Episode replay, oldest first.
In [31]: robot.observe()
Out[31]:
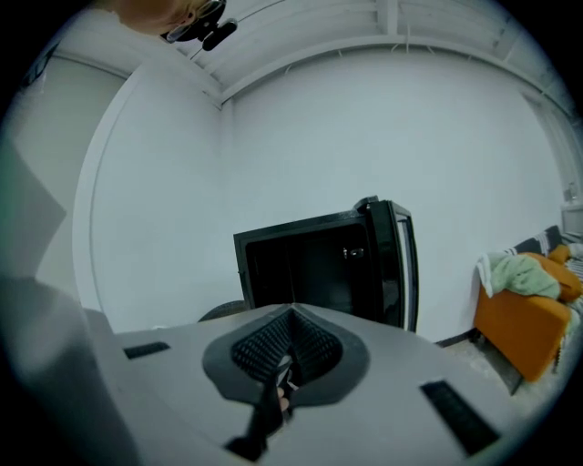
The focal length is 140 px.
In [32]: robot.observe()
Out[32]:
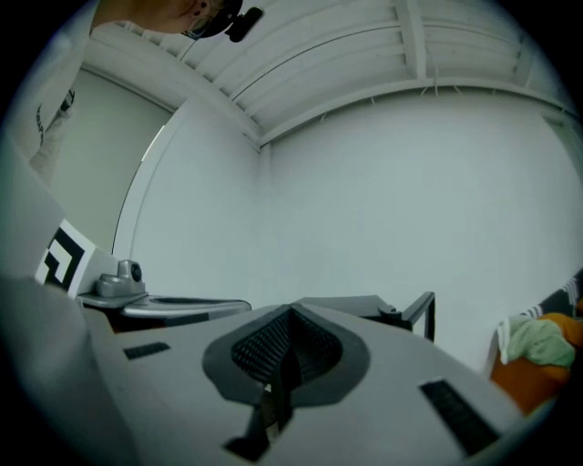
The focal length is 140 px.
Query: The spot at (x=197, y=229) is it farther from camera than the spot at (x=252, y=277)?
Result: no
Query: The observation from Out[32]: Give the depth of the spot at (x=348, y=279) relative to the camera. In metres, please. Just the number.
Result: 0.889
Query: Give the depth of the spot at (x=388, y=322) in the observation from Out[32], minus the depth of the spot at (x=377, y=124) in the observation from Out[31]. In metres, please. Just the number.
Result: -0.511
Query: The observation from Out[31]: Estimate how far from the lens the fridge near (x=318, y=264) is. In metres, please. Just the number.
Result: 0.627
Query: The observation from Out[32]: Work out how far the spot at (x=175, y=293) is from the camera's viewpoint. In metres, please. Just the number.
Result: 0.635
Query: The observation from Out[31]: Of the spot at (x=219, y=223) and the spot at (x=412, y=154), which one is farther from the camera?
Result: spot at (x=219, y=223)
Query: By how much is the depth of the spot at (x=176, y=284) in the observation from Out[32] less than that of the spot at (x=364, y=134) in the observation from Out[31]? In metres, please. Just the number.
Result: 0.146
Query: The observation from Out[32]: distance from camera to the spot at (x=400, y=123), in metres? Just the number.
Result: 0.877
